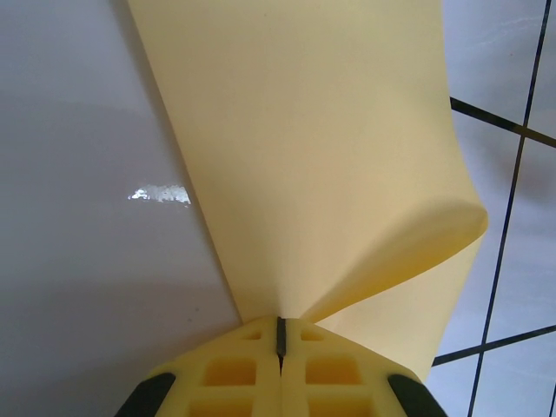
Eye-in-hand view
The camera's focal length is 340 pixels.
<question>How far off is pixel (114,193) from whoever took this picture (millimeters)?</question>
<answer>70</answer>
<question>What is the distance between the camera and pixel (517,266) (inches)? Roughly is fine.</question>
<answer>6</answer>
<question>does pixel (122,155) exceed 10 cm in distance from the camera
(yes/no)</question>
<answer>no</answer>
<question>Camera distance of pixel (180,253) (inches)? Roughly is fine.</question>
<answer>3</answer>
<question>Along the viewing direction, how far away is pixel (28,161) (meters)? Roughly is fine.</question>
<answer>0.06</answer>
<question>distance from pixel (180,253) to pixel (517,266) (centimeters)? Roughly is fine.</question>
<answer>16</answer>
